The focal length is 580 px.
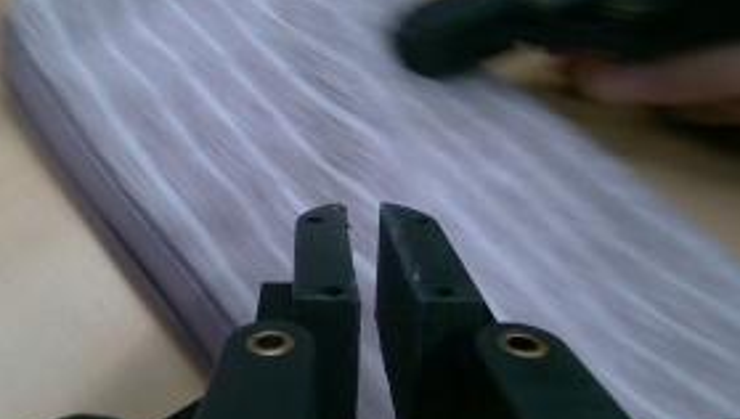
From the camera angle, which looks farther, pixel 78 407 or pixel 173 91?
pixel 173 91

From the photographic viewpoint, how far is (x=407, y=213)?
0.105 meters

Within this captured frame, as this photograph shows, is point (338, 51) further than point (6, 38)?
Yes

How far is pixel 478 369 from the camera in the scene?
0.073 metres

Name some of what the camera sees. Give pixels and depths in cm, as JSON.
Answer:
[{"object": "towel", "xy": [301, 115], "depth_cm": 17.2}]

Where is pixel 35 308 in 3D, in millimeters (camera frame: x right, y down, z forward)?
(-75, 22, 120)

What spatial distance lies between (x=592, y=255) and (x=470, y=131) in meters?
0.053

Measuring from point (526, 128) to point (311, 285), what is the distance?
0.459 ft

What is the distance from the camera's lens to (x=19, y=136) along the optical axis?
0.468ft

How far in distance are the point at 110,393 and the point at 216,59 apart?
0.337 feet

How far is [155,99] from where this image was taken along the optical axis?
156 millimetres

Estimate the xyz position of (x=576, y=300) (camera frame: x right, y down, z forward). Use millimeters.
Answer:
(58, 26, 169)

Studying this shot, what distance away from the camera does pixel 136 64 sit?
0.161m

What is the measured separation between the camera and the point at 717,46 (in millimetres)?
177

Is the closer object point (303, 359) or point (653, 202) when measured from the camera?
point (303, 359)

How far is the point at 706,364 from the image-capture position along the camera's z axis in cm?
17.1

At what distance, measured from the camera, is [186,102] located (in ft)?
0.524

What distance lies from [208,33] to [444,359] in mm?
139
